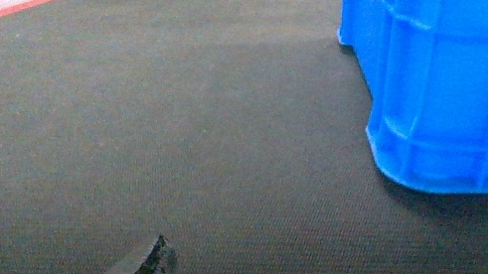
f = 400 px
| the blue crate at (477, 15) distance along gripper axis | 10.7 centimetres. |
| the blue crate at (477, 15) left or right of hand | Right. |
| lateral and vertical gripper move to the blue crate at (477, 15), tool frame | 6.8 centimetres to the right, then 3.7 centimetres up. |
